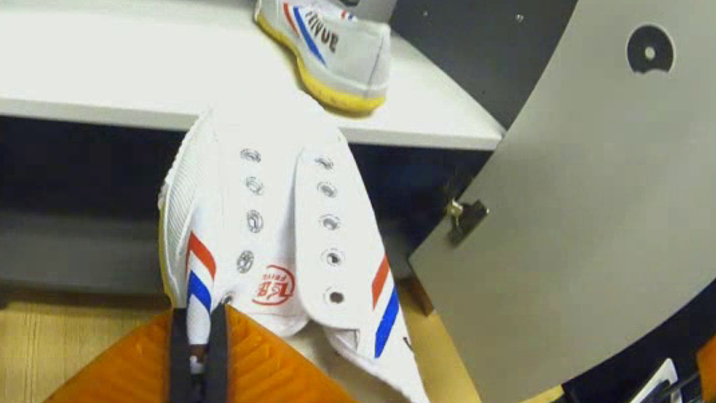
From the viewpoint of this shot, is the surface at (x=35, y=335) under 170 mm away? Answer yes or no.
no
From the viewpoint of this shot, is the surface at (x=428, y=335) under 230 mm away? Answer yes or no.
no
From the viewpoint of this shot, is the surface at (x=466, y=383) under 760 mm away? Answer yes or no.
yes
